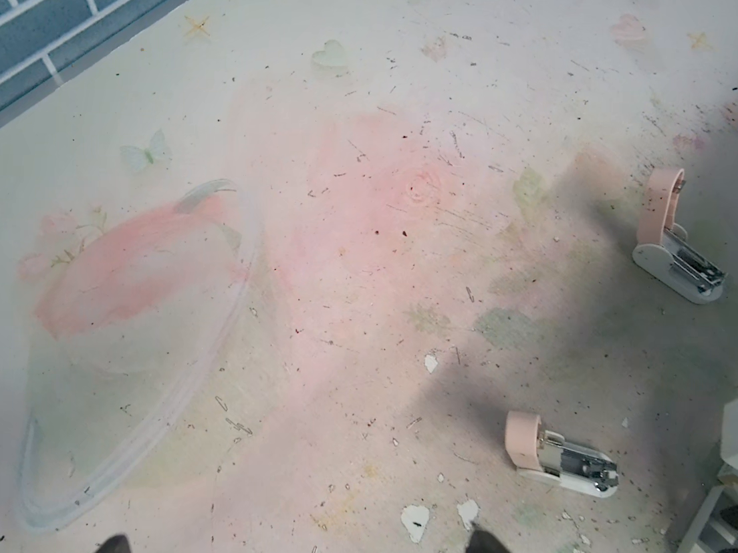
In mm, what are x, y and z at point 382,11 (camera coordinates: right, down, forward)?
(9, -249, 470)

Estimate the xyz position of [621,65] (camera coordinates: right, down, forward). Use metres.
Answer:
(0.235, -0.188, 0.486)

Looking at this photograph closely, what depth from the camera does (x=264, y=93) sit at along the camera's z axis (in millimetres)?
410

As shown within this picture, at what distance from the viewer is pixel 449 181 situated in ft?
1.322

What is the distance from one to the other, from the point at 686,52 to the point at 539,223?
0.832 ft

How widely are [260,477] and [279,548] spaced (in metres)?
0.041

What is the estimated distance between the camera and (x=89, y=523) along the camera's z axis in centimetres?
26.0

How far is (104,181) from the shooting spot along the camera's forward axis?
0.350m

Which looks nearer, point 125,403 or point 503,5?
point 125,403

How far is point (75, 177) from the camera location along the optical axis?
13.65 inches

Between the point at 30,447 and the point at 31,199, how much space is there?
0.187 metres

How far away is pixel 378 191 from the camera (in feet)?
1.272

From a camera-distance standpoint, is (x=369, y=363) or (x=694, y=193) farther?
(x=694, y=193)

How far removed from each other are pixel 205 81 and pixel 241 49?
50 millimetres

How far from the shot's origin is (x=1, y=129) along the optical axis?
352mm

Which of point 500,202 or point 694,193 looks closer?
point 500,202

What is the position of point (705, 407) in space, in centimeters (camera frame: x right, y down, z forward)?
(23.5, 8.8, 36.4)

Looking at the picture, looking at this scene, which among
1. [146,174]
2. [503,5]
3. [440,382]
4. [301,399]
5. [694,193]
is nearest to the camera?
[301,399]

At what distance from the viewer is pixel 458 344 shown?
1.146 ft

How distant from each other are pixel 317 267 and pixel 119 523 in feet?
0.699

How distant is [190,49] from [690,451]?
0.508m

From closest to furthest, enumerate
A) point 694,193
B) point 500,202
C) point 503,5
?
1. point 500,202
2. point 694,193
3. point 503,5

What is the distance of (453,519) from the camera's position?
303 millimetres
